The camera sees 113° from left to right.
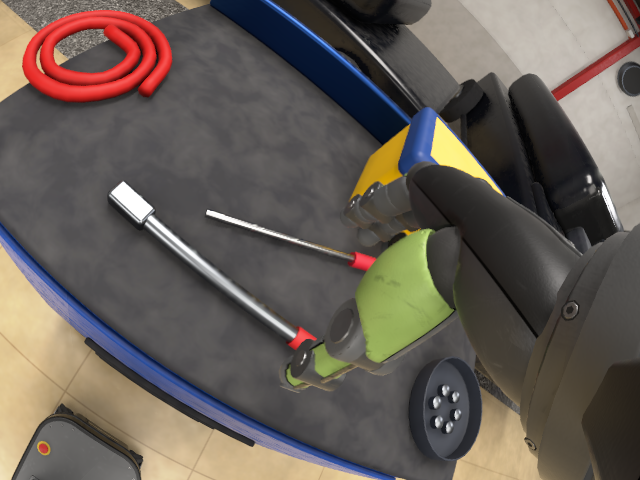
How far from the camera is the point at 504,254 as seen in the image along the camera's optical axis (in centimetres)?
6.6

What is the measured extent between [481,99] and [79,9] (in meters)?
4.33

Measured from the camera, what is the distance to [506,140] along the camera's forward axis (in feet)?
8.22

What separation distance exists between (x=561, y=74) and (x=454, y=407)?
21.689 ft

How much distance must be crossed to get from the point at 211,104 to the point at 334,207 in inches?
10.52

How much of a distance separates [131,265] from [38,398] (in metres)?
1.13

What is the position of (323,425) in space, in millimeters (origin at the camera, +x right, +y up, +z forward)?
(5, -239, 373)

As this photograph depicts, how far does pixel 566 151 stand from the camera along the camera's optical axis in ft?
6.07

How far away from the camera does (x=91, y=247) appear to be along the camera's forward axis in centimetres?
29.8

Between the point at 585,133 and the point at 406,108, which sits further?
the point at 585,133

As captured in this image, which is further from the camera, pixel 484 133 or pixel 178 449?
pixel 484 133

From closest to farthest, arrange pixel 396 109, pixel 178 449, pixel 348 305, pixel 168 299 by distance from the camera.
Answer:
1. pixel 348 305
2. pixel 168 299
3. pixel 396 109
4. pixel 178 449

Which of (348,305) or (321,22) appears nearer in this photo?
(348,305)

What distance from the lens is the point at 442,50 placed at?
5.02 meters

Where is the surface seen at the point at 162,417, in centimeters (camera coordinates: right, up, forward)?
(-63.2, -71.2, 106.3)

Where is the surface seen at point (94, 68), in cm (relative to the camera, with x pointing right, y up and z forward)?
(-34.8, 26.5, 36.7)

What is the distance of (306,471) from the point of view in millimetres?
1286

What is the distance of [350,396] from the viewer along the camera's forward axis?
1.355 ft

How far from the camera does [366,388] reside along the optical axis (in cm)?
43.3

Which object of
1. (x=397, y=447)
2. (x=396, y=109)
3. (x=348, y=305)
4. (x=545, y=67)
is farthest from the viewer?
(x=545, y=67)

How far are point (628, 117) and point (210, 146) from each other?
300.34 inches

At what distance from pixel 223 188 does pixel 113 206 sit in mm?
155

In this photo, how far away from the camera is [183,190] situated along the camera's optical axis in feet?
1.29
